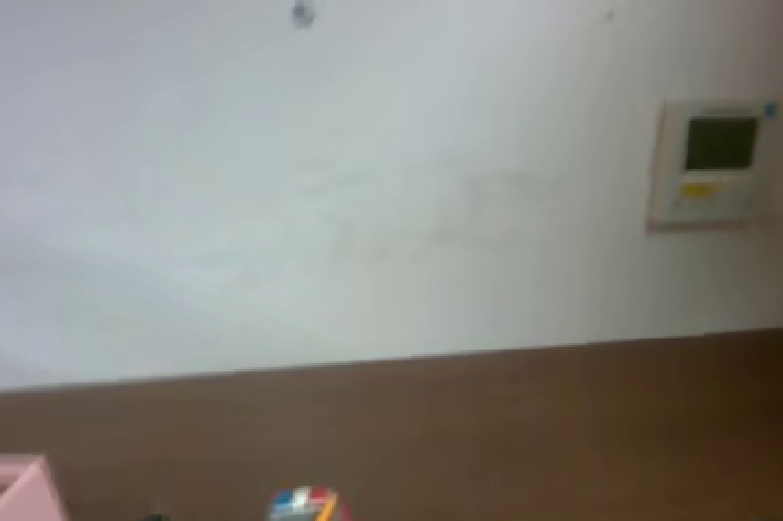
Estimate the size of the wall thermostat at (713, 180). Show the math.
True size ≈ 12.6 cm
Edges: (713, 101), (713, 224)
Apparent size = 224 - 101 = 123 px
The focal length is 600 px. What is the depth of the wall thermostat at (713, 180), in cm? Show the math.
Distance from the camera = focal length * true size / apparent size = 600 * 12.6 / 123 = 61.5 cm
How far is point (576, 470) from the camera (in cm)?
46.5
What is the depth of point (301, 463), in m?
0.474
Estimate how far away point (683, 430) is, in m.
0.519
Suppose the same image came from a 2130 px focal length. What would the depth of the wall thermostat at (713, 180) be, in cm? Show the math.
Distance from the camera = focal length * true size / apparent size = 2130 * 12.6 / 123 = 218.2 cm
